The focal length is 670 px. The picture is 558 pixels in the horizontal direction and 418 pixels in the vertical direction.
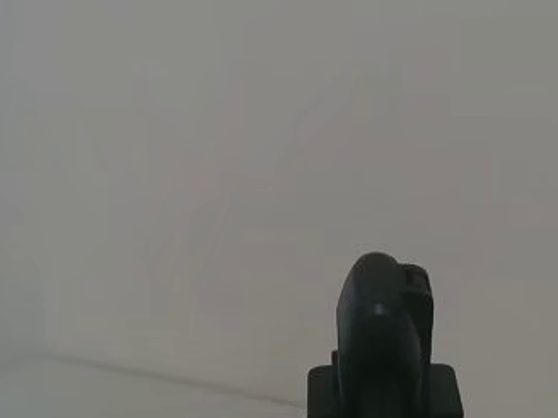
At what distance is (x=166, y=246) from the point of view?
796 mm

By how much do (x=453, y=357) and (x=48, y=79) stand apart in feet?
1.855

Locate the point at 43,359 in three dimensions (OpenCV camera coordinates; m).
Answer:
(-0.315, 0.204, 0.929)

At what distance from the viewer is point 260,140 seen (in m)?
0.683

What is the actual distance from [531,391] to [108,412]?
461 millimetres

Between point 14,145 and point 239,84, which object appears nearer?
point 239,84

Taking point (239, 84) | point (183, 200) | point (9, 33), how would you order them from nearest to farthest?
point (239, 84), point (183, 200), point (9, 33)

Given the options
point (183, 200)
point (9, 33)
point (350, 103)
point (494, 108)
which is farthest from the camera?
point (9, 33)

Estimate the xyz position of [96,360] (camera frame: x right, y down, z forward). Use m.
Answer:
(-0.246, 0.208, 0.930)

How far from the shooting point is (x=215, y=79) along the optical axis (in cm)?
70.1

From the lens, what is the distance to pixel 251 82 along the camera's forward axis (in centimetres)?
67.8

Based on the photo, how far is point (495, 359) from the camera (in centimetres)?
60.8

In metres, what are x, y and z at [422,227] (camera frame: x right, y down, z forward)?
(0.132, 0.017, 0.609)

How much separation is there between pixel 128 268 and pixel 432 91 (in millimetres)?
448

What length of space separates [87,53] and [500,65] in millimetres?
468

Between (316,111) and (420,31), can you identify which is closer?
(420,31)

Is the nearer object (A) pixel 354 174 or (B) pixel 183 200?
(A) pixel 354 174

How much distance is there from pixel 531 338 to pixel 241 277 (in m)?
0.318

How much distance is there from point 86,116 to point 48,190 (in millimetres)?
129

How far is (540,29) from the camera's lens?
20.46 inches

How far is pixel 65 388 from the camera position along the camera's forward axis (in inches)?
32.69

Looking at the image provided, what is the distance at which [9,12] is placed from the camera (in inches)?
33.10

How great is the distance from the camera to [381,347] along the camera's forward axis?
0.469 ft
